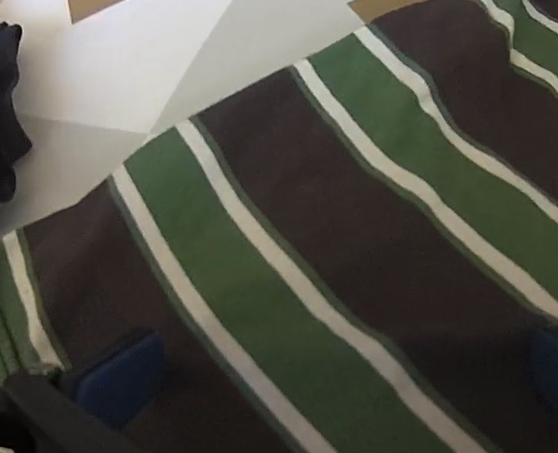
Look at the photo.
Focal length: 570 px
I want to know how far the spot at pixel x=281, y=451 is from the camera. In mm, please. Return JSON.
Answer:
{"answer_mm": 141}
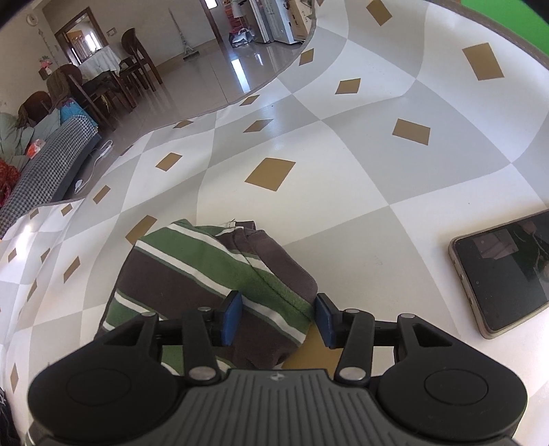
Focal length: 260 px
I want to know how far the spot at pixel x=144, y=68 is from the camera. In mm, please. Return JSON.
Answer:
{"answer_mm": 1988}
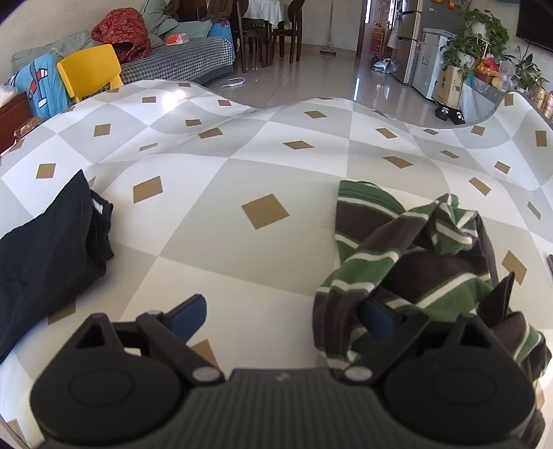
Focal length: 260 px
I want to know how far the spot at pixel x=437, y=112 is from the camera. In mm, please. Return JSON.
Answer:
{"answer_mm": 1527}
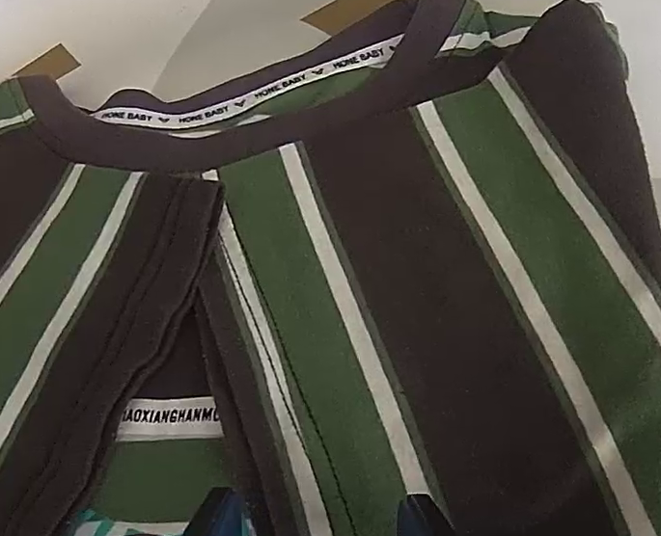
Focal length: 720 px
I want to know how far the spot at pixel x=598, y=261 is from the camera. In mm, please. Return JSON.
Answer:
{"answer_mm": 190}
